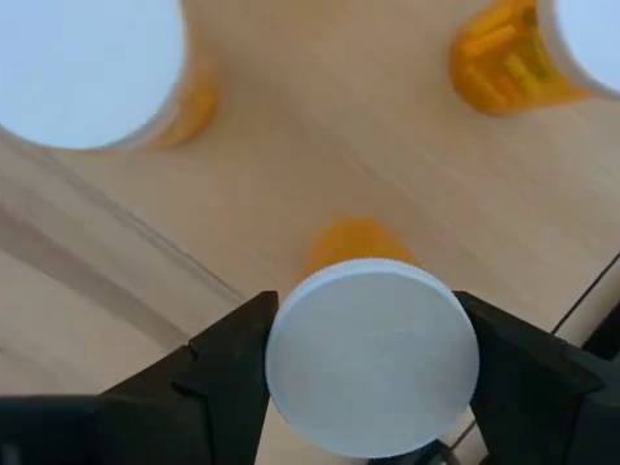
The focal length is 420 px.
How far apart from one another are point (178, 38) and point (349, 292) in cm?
6.2

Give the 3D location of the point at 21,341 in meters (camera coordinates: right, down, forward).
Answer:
(-0.139, 0.053, 0.206)

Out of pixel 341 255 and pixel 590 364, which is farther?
pixel 341 255

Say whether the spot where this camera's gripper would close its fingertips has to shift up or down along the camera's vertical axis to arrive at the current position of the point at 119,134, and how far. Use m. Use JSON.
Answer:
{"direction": "up", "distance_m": 0.040}

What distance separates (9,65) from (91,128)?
0.062 feet

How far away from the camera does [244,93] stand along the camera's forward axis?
0.15m

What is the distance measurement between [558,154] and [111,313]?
0.700 feet

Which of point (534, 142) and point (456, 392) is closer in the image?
point (456, 392)

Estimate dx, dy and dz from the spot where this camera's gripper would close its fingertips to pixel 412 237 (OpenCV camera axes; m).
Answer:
(0.025, -0.018, 0.055)

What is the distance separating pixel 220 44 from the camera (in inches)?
5.90

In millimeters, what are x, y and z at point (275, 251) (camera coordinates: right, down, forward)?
(-13, 7, 161)

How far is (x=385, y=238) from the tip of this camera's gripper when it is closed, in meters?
0.06

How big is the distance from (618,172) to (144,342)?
0.748 feet

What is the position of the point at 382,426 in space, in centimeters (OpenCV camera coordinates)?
(1.6, 4.2, 8.8)

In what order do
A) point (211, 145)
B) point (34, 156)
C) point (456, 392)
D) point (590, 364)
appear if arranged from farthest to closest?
point (34, 156), point (211, 145), point (456, 392), point (590, 364)

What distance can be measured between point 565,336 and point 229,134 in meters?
0.21

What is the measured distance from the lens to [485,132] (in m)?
0.16

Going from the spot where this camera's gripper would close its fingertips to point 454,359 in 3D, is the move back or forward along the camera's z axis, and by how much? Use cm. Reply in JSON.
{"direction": "back", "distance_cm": 2.4}

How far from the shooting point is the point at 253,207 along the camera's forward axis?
159mm

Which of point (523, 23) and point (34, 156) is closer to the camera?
point (523, 23)

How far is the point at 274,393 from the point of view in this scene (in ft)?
0.29

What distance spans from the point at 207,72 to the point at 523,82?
0.343 ft

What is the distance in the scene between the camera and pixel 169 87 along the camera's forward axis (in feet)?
0.29

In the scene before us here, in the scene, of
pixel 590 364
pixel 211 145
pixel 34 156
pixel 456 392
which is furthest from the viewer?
pixel 34 156

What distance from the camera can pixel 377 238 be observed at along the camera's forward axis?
0.16m

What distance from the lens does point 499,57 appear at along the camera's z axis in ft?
0.40

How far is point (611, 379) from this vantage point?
5.9cm
